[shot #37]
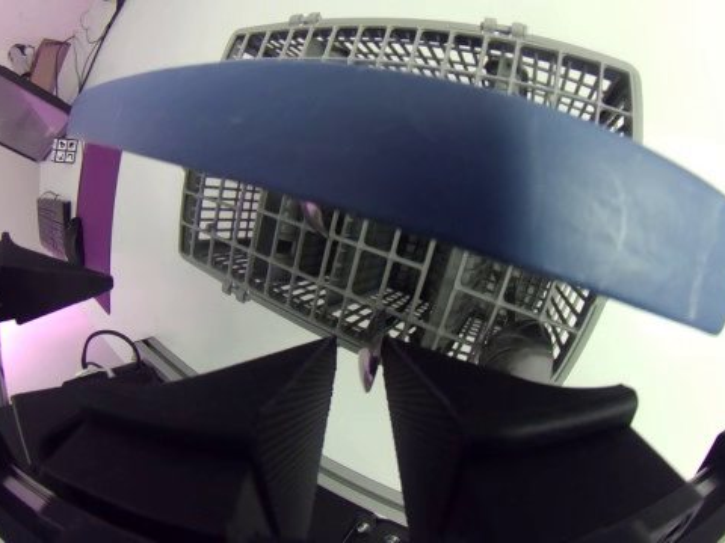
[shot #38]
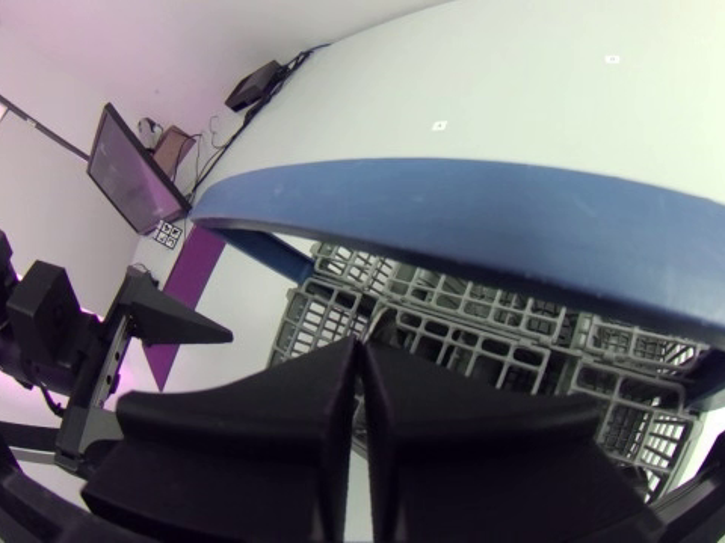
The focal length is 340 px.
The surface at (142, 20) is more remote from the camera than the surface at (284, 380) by 79 cm.
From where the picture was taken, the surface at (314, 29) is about 74 cm away.
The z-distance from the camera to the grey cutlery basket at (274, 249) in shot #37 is 16 cm.
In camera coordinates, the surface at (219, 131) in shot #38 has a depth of 105 cm.
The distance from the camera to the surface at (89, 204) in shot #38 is 176 cm.
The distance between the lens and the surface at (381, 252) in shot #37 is 14 cm.
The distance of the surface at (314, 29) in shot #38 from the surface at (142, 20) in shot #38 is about 80 cm.
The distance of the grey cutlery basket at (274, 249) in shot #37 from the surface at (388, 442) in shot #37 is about 22 cm.
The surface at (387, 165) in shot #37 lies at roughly 3 cm from the camera.
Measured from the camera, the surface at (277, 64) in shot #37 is 3 cm away.
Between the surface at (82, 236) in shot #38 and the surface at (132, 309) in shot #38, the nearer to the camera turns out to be the surface at (132, 309) in shot #38.
